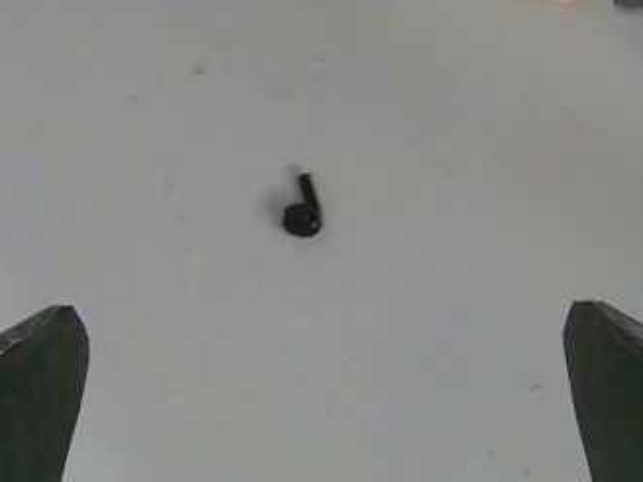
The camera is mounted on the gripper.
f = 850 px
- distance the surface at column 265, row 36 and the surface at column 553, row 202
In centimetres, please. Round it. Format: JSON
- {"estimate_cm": 16}
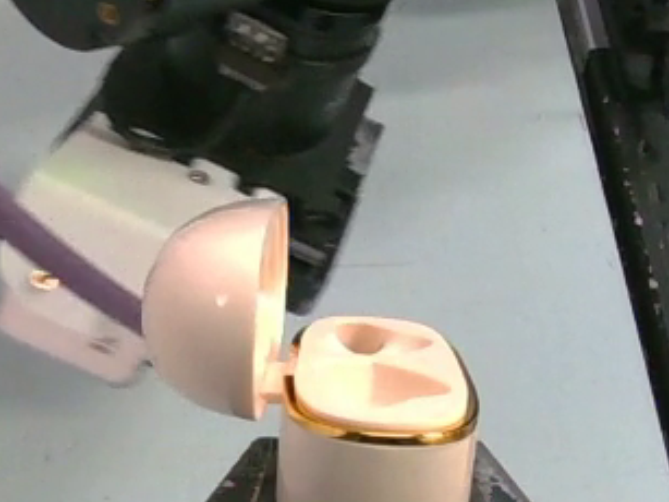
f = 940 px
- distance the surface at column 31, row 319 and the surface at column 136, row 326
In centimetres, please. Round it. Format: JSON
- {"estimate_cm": 3}
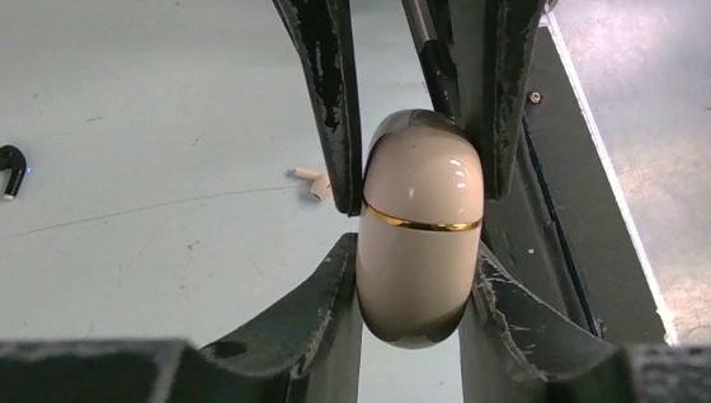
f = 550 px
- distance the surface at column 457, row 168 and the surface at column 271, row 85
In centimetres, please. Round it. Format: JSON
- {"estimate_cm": 32}
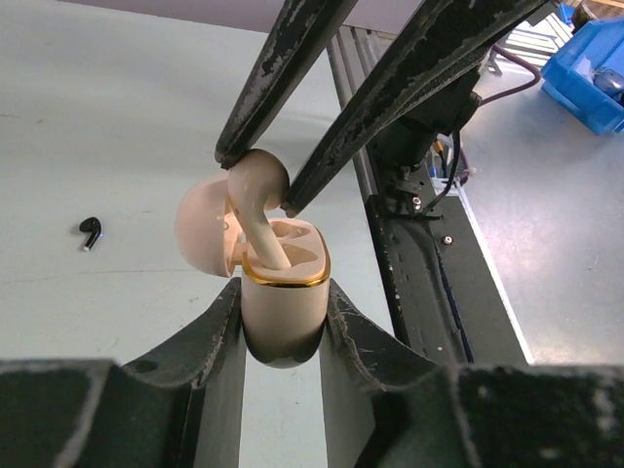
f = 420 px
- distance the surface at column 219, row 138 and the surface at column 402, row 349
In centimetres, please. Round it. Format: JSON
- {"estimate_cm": 6}
